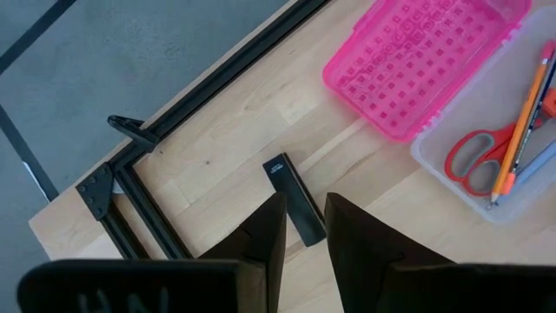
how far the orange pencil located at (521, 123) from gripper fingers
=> Around 0.356 m to the orange pencil located at (521, 123).
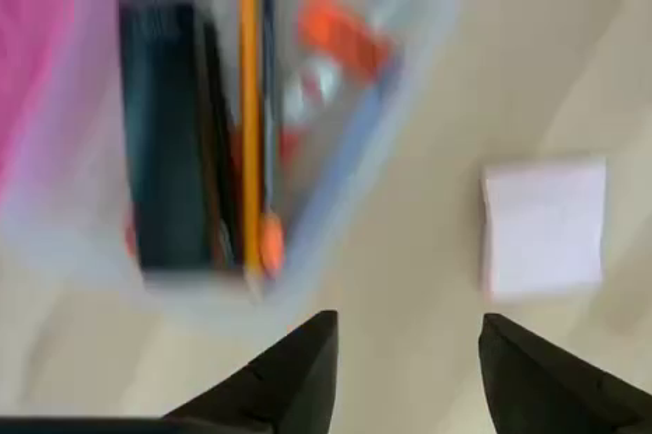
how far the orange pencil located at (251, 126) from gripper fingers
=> Around 0.146 m to the orange pencil located at (251, 126).
